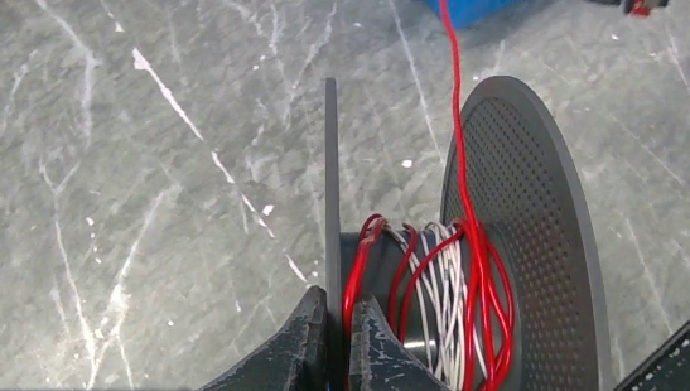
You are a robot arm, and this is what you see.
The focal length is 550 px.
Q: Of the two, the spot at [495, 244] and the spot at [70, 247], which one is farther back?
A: The spot at [70, 247].
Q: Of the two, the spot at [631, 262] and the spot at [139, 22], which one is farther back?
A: The spot at [139, 22].
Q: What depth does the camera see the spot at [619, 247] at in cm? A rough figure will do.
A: Around 41 centimetres.
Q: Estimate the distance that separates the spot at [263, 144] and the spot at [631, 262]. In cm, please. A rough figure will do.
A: Around 30 centimetres.
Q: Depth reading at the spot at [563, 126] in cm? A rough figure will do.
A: Around 44 centimetres.
